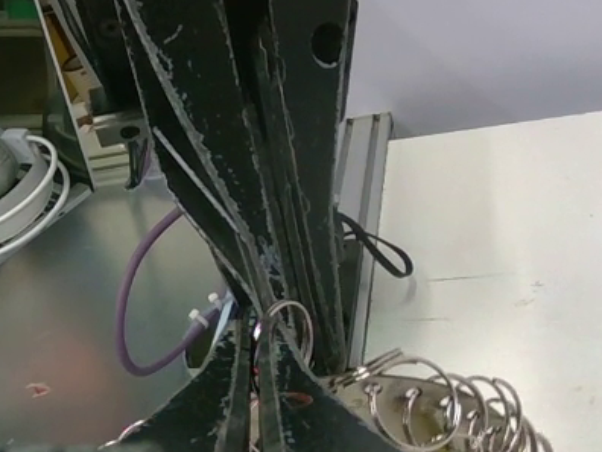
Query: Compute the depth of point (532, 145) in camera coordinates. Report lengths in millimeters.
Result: 615
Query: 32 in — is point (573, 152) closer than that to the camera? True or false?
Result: True
